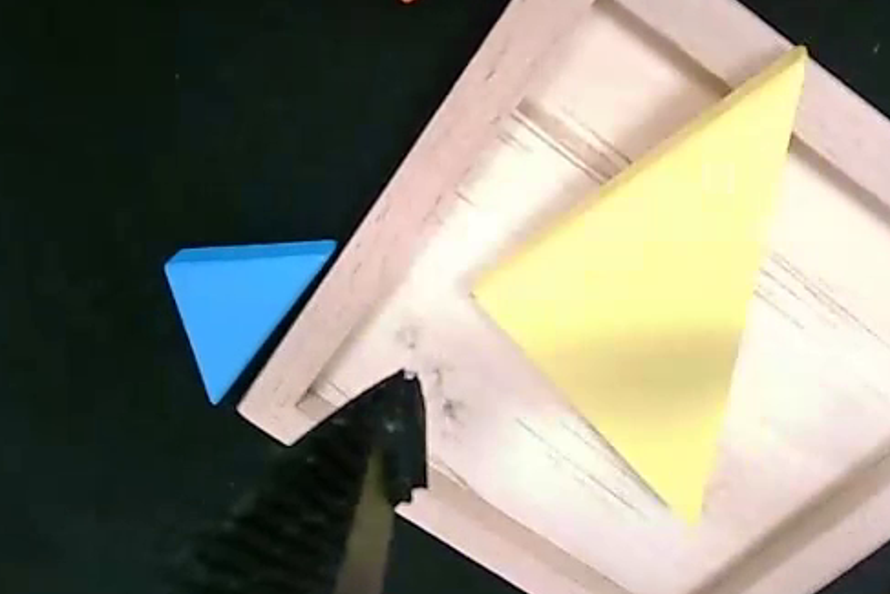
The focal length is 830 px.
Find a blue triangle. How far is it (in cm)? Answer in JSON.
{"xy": [234, 291], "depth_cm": 16.9}
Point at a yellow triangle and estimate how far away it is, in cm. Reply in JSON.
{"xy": [625, 300], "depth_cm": 16.1}
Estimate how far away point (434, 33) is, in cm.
14.8
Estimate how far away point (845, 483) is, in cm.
18.5
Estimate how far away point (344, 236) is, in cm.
16.8
